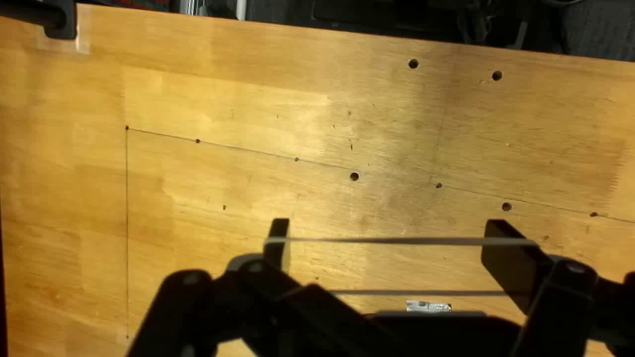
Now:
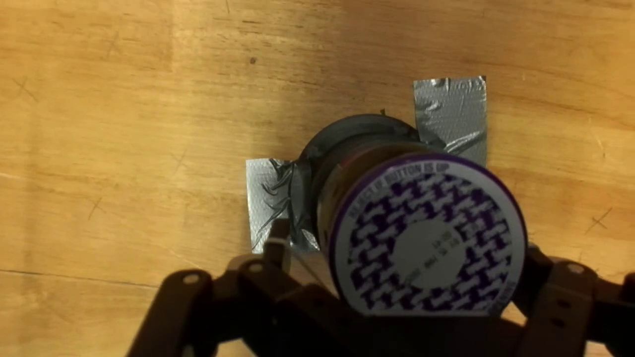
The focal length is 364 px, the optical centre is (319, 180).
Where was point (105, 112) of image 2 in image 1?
hidden
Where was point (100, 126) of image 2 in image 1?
hidden
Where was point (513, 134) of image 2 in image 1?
hidden
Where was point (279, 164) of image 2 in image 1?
hidden
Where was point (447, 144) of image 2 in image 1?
hidden
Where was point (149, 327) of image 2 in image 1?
on the gripper
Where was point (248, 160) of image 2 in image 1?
hidden
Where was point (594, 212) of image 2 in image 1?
out of view
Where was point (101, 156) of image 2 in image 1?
hidden
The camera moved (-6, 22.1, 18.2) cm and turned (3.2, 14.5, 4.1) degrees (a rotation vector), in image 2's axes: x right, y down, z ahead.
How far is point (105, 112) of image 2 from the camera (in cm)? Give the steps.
In image 1: hidden, so can't triangulate
Depth by eye ≈ 24.5 cm
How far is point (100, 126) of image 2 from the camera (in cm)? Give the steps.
In image 1: hidden, so can't triangulate
Depth by eye ≈ 24.6 cm
